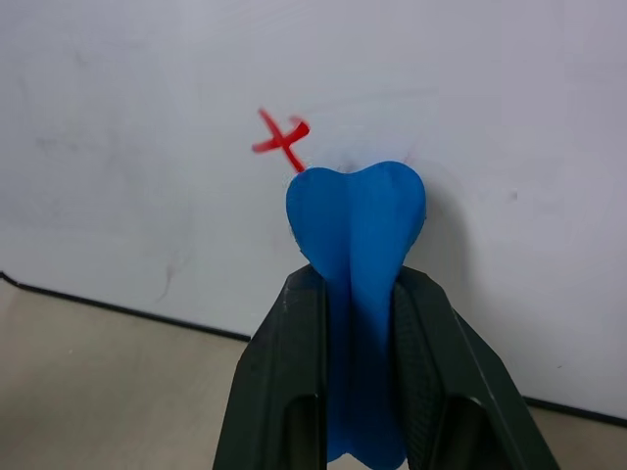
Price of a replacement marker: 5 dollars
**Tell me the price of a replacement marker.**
A replacement marker costs 5 dollars.

**how far away is point (313, 225) from the bright blue bone-shaped eraser @ (357, 245)
(in inches)**
0.4

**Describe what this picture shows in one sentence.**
A dark two-fingered gripper holds a blue bone-shaped object against a white surface that has a red mark on it.

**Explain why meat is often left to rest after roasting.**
Resting lets the juices settle back through the meat, so less runs out when it is carved.

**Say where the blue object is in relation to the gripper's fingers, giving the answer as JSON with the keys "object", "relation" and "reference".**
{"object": "blue object", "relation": "between", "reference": "gripper fingers"}

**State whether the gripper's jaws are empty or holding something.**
The gripper's jaws are holding something.

**Say whether point (92, 399) is located less than 10 in from the camera that shot this. (yes/no)**
Yes.

